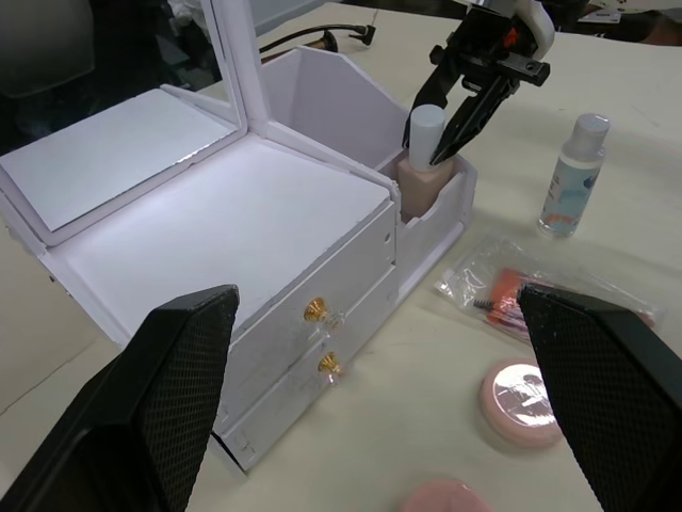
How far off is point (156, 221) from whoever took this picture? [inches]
Around 9.7 inches

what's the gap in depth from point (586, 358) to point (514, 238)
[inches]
Around 11.7 inches

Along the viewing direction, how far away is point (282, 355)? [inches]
Around 8.3 inches

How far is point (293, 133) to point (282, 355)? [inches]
Around 5.6 inches

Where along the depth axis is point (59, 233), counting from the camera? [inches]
Around 8.9 inches

